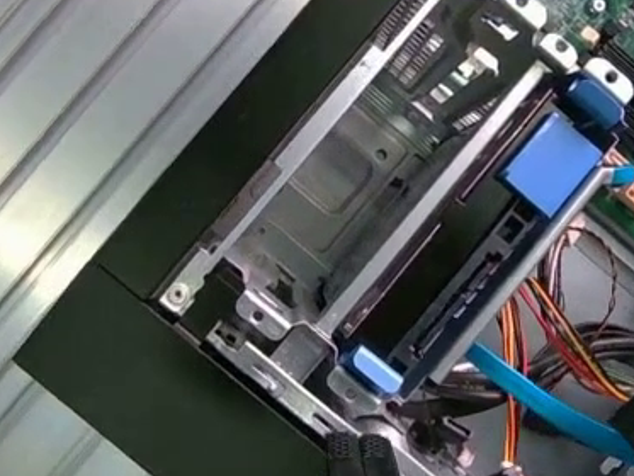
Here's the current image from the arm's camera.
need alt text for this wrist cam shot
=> Open computer case seen from above, with metal drive bays, blue plastic parts and loose cabling.
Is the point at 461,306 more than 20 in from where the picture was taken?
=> no
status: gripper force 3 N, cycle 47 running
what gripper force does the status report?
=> The gripper force is 3 N.
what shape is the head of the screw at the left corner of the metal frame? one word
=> Round
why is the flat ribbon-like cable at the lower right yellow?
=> It isn't yellow, that flat cable is blue.
